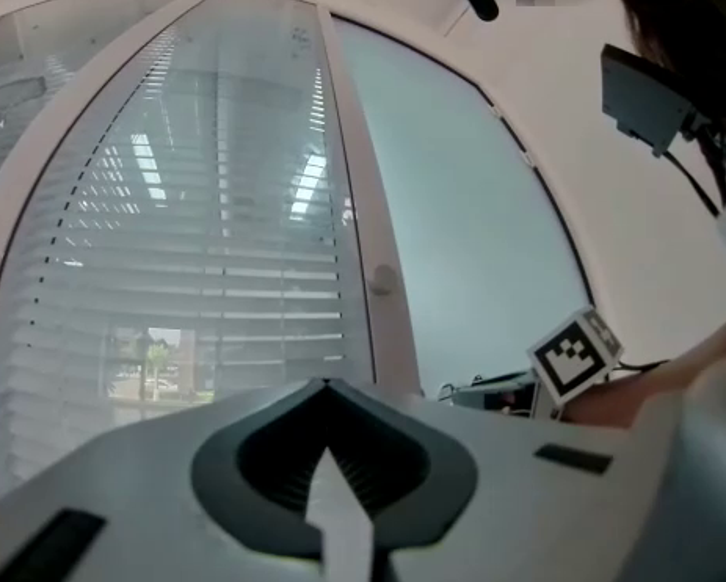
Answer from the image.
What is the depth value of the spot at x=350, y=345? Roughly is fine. Around 0.22 meters.
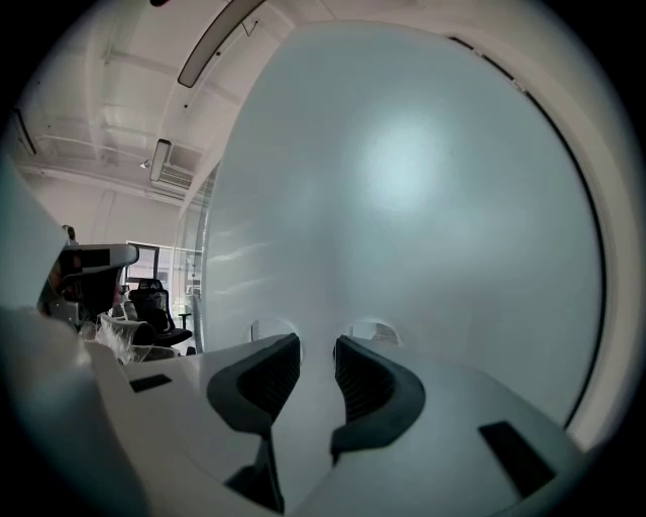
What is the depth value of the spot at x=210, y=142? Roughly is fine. Around 2.07 meters.
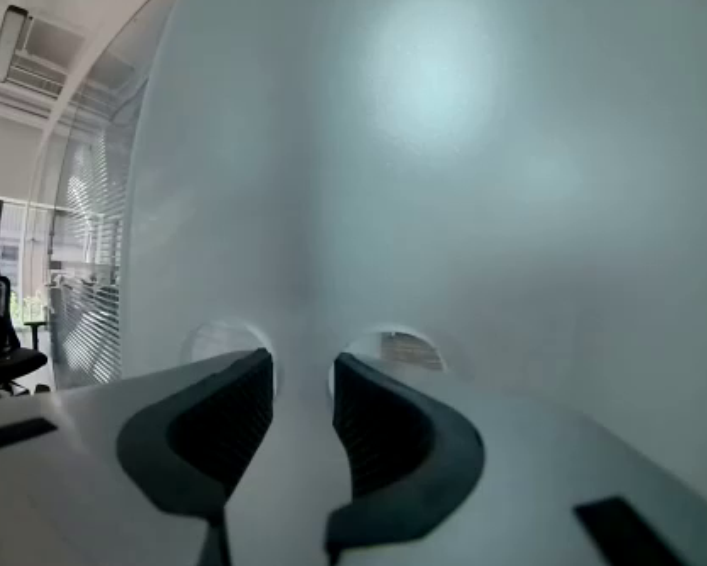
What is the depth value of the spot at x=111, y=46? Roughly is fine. Around 0.61 meters.
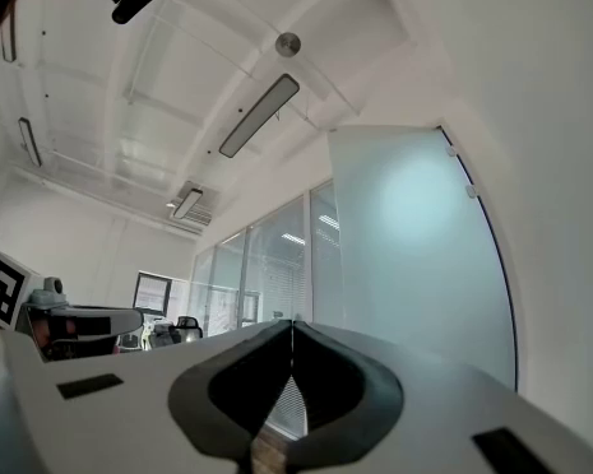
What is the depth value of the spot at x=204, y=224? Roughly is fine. Around 4.26 meters.
